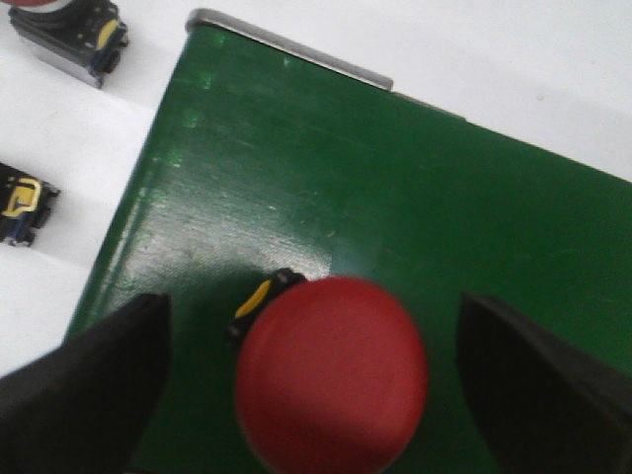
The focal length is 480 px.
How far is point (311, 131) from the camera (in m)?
0.175
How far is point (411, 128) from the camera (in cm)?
18.2
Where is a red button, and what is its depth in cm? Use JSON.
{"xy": [332, 367], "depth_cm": 10.3}
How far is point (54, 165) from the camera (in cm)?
22.5
